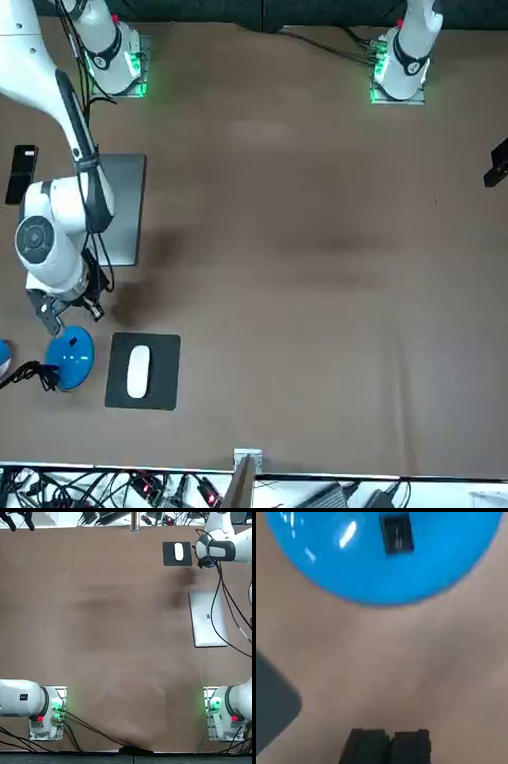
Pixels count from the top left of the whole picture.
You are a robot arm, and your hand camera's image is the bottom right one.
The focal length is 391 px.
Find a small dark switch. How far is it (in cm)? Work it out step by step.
Pixel: (397, 533)
Edge pixels: (393, 513), (400, 553)
Size in pixels = sqrt((400 - 393)^2 + (553 - 513)^2) = 41 px
Real size ≈ 2.2 cm
Distance = focal length * real size / size in pixels = 391 * 2.2 / 41 = 21.0 cm
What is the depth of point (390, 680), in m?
0.227
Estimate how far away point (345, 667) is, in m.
0.226
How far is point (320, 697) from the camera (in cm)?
22.6
